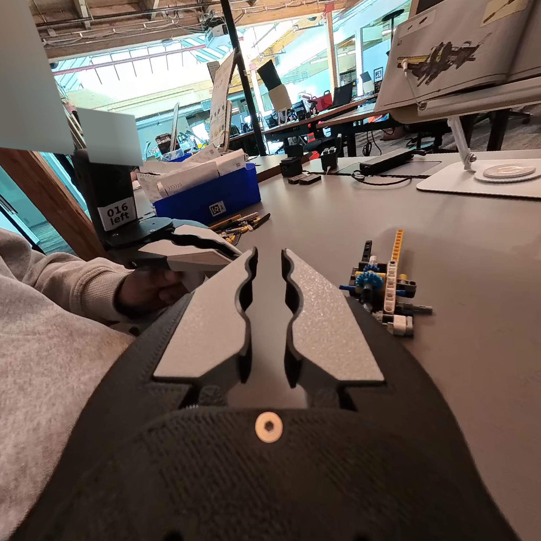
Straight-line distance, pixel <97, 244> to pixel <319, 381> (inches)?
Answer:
Looks like 81.0 inches.
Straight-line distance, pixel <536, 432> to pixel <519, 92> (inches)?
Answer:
Looks like 14.4 inches.
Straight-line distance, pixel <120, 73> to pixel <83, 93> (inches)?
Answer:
Looks like 34.8 inches.
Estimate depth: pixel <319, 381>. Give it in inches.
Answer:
Depth: 2.7 inches.
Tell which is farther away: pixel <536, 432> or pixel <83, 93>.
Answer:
Pixel <83, 93> is further.
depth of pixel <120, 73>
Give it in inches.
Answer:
I'd say 196.5 inches.
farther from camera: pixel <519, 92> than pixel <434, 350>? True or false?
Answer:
True
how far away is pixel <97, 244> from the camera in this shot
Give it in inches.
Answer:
Roughly 65.3 inches from the viewpoint.
